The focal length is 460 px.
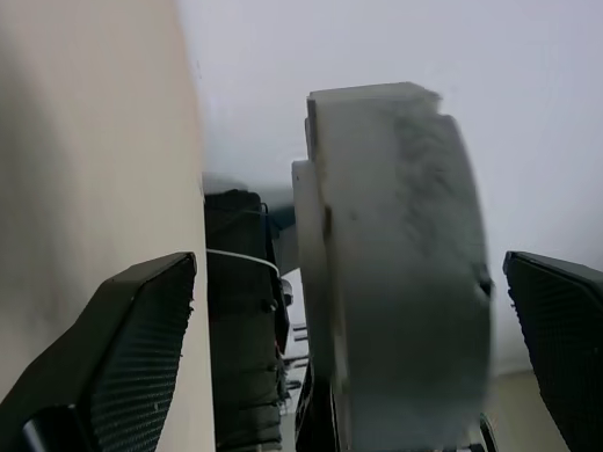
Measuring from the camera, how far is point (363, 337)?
8.2 cm

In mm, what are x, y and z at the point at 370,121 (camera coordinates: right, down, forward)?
(14, -22, 94)

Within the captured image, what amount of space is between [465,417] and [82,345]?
0.072 m

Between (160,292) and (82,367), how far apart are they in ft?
0.077

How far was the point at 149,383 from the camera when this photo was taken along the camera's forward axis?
76mm

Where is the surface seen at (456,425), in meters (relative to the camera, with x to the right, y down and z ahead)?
(0.031, 0.040, 0.090)

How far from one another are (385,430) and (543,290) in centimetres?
4.0

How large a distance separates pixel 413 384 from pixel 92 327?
0.057 meters

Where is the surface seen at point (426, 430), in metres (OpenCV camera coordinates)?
(0.025, 0.041, 0.089)

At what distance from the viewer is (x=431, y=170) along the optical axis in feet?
0.291

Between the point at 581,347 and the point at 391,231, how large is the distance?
1.44 inches

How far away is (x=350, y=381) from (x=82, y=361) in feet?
0.150

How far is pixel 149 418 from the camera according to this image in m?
0.077

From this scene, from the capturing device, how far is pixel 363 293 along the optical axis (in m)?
0.082

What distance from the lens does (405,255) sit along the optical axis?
8.4 centimetres

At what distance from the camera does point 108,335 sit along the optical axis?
65 millimetres

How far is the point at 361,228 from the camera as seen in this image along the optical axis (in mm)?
85

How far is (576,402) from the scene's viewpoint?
2.95 inches
